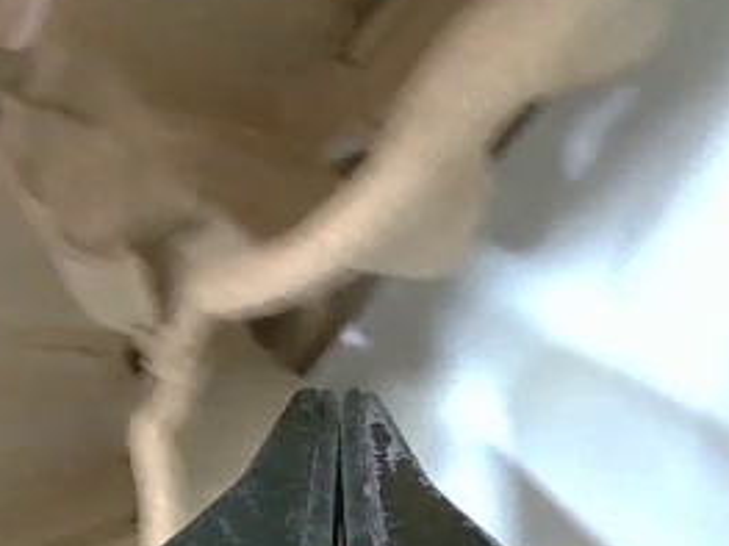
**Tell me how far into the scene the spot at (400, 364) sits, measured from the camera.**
24.1 cm

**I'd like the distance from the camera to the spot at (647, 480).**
19.4 cm

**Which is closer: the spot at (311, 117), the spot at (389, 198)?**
the spot at (389, 198)

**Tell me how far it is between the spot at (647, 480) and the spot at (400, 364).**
6.5 cm

